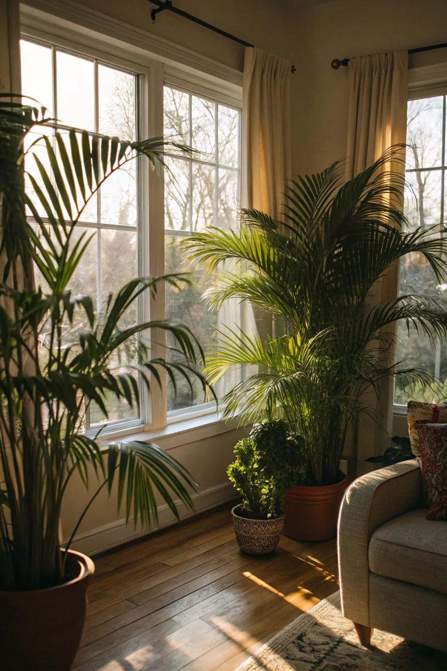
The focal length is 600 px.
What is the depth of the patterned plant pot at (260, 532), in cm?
290.2
